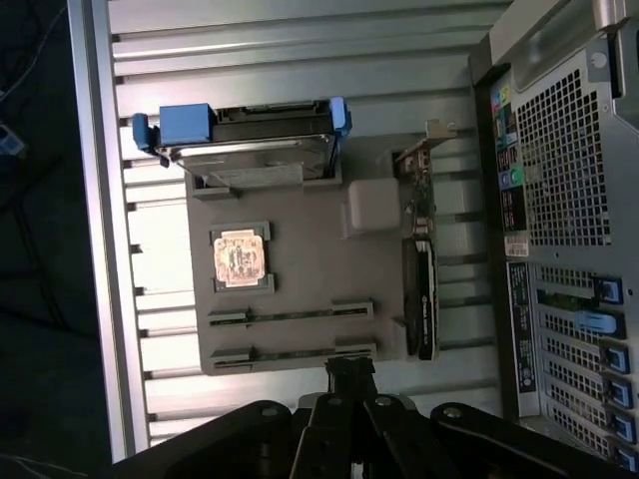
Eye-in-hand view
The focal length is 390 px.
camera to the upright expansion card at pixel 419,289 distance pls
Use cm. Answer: 29.1 centimetres.
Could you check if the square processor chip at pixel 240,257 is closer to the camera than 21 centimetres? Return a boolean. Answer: False
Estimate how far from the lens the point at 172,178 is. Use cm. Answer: 36.7 centimetres.
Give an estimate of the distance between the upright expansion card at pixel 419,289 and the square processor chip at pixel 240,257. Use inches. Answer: 6.1 inches.
